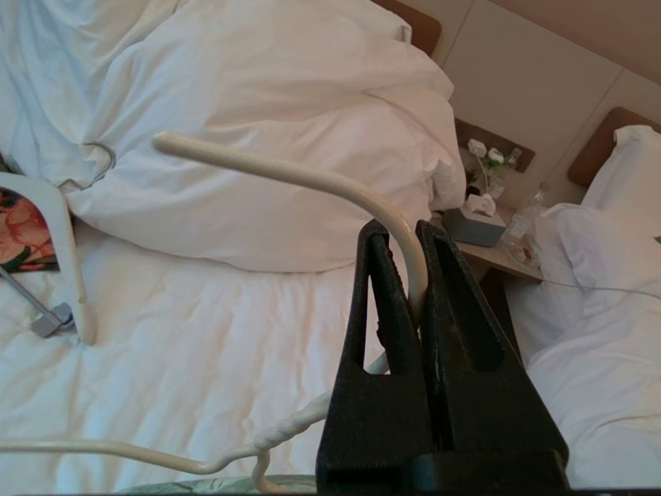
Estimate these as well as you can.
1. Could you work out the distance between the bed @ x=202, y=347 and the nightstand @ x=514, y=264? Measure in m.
1.03 metres
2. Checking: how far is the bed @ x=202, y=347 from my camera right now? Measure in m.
0.70 metres
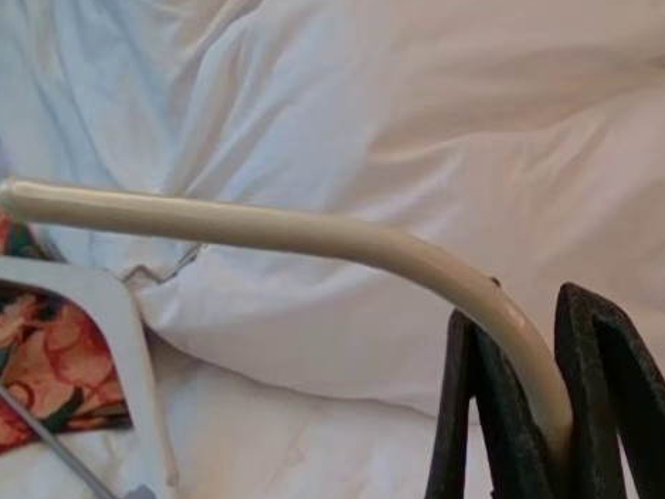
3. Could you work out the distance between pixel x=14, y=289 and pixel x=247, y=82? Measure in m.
0.28 metres
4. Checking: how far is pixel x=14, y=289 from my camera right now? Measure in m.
0.89 metres
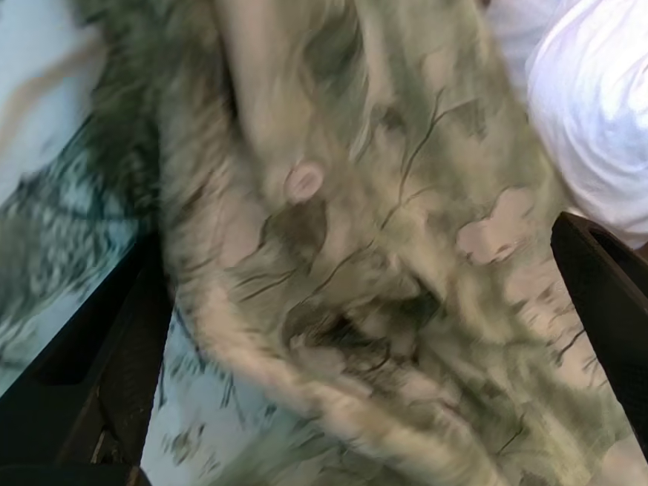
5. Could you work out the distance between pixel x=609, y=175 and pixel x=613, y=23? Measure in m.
0.22 metres
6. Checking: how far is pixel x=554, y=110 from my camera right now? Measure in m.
0.73 metres
